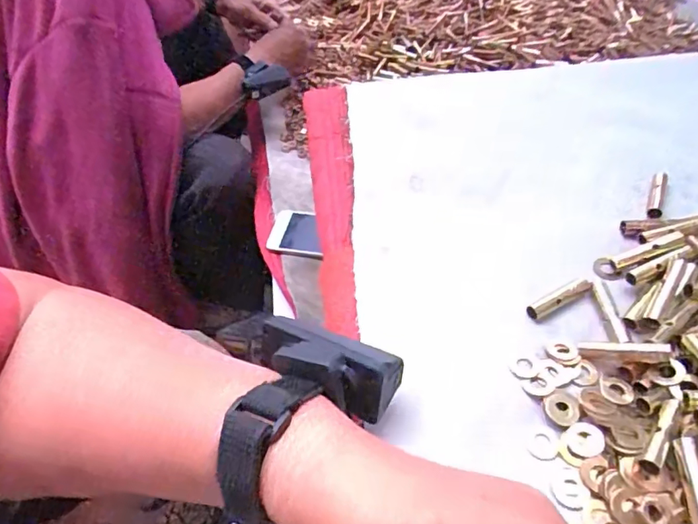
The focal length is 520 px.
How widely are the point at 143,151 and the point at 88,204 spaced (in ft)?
0.440

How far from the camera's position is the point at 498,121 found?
1.374ft

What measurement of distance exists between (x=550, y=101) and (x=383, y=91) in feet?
0.466

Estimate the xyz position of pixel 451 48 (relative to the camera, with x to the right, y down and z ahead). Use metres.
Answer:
(0.164, -0.340, 0.828)

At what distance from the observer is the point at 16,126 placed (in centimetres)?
71.8

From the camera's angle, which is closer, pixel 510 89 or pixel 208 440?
pixel 208 440

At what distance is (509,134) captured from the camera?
413 millimetres

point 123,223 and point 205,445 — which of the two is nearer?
point 205,445

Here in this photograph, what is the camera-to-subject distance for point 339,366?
0.238 metres

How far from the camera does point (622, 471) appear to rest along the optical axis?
24.1 centimetres

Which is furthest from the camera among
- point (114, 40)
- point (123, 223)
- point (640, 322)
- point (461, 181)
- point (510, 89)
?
point (123, 223)

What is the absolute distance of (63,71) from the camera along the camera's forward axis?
0.647 meters

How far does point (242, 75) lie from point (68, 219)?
0.340 m

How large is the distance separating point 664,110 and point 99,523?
0.507 metres

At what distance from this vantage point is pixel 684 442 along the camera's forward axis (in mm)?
233

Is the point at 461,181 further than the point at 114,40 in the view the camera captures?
No

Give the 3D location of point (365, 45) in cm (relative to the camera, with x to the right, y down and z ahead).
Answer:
(3.0, -38.5, 92.4)

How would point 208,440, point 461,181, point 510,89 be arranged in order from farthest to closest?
1. point 510,89
2. point 461,181
3. point 208,440

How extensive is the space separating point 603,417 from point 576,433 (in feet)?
0.053

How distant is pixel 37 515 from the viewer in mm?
278

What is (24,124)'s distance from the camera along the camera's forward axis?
0.712 metres

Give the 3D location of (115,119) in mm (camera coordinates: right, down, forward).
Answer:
(-307, -187, 683)
